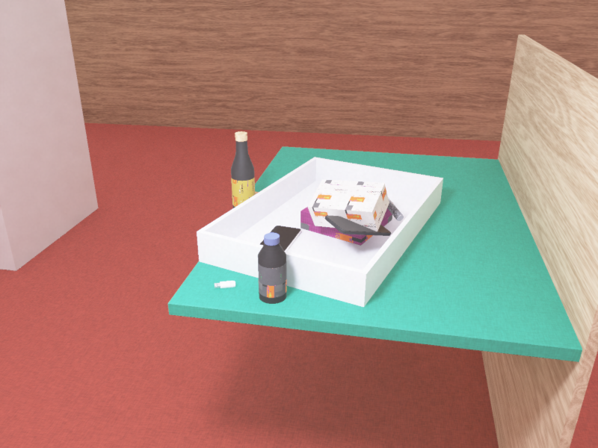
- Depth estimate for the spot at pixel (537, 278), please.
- Its depth is about 1.19 m.
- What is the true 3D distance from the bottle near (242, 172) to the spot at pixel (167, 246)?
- That's roughly 1.39 m.
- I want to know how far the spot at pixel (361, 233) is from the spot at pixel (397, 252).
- Roughly 0.10 m in a straight line.
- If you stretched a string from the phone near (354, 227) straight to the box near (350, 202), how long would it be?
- Around 0.06 m, point to point.
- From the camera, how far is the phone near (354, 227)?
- Approximately 1.23 m.
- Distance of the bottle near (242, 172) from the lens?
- The depth is 1.39 m.
